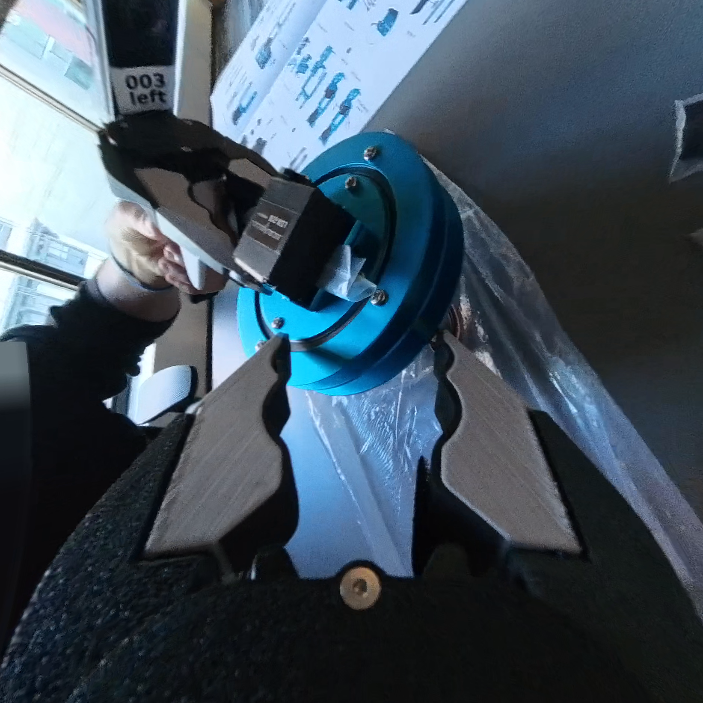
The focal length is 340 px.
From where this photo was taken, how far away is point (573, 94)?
180 millimetres.
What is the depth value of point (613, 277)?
145 millimetres.
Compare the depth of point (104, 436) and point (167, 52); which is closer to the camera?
Point (167, 52).
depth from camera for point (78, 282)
1845 millimetres.
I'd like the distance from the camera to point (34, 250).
1795 millimetres.
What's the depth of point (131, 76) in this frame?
227 millimetres.
